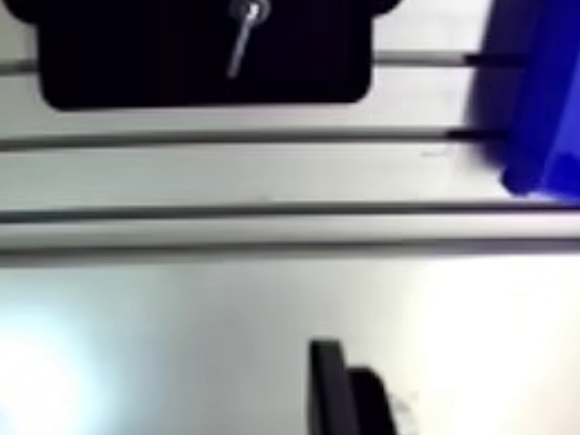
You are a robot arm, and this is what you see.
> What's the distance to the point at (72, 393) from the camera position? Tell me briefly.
Close to 22.9 in.
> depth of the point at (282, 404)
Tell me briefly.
About 23.6 in.
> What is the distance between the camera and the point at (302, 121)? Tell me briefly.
Somewhere near 21.3 in.
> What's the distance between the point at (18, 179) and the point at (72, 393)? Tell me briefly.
Approximately 6.2 in.
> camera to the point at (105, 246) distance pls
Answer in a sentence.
Its depth is about 22.0 in.
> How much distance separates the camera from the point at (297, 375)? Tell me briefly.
Around 23.3 in.
